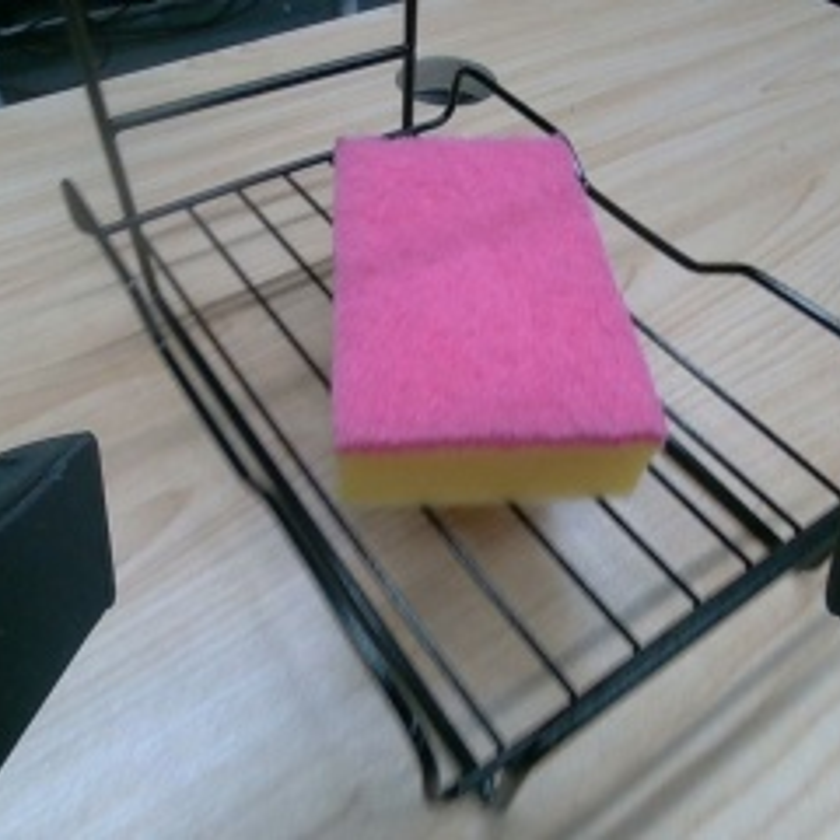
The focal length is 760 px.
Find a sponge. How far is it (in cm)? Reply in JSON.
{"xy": [495, 400], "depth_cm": 15.7}
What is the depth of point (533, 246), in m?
0.19
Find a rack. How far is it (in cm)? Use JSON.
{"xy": [516, 607], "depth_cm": 19.7}
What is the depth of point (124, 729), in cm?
17.5
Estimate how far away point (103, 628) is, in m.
0.19
